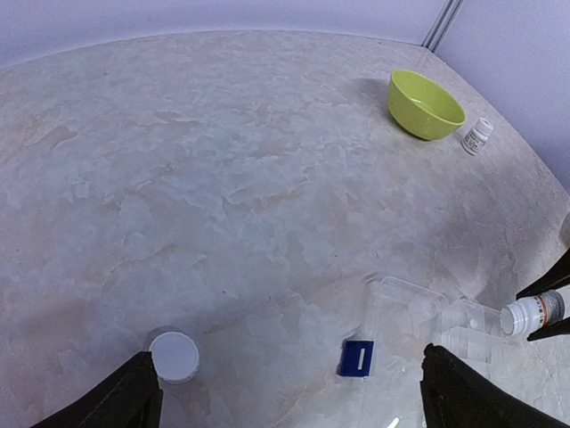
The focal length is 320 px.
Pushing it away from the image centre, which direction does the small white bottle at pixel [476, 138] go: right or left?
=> right
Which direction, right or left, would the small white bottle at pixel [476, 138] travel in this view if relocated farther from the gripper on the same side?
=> right
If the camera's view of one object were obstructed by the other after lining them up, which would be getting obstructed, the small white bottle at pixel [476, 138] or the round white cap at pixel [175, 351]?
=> the small white bottle
